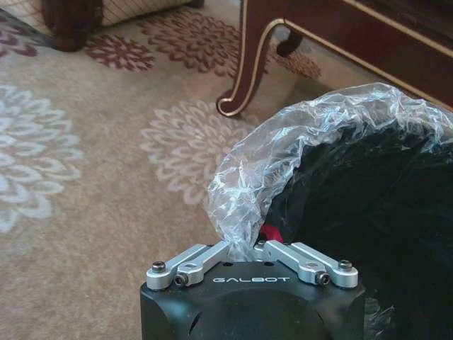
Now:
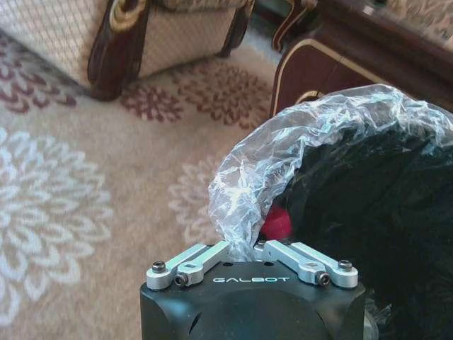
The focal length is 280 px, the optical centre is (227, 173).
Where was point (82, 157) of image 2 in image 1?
[47, 104]
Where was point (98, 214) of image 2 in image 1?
[66, 156]
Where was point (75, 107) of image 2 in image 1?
[36, 56]
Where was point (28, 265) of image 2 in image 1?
out of view
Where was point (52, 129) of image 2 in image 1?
[12, 78]
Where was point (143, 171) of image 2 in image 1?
[113, 116]
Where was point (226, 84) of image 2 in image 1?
[200, 34]
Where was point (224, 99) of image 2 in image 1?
[198, 48]
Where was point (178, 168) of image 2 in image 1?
[150, 113]
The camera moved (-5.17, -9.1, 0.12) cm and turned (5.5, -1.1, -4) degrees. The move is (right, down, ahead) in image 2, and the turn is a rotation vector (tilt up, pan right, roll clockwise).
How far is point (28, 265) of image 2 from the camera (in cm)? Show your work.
Same point in image 1: out of view, so can't triangulate
Estimated depth ≈ 47.8 cm
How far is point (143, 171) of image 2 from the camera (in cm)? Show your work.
Same point in image 1: (113, 116)
Lens distortion: small
Without the rotation = (113, 116) rotated by (-5.5, 1.1, 4) degrees = (124, 136)
Parallax in y = 136 - 171 = -35 px
Pixels from centre = 136 - 173 = -37 px
Depth = (focal length * move down - pixels from centre * move ahead) / parallax = (280 * (-9.1) - (-37) * 0.12) / (-35) = (-2548 - (-4.44)) / (-35) = -2543.56 / (-35) = 72.7 cm
